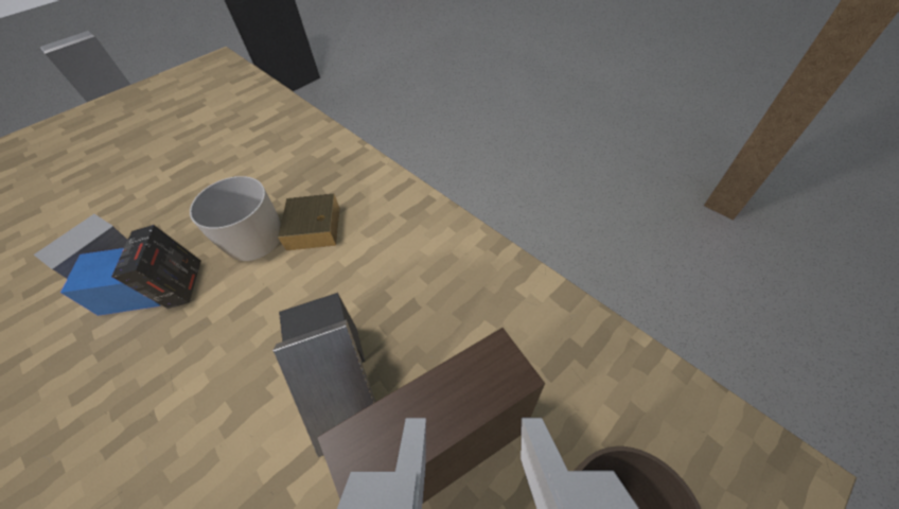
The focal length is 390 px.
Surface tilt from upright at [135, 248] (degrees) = 80
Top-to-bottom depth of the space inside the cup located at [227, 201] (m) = 0.063
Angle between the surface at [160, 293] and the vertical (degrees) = 0
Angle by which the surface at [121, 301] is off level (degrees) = 90
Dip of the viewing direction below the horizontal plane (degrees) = 53
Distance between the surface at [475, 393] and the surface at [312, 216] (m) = 0.344
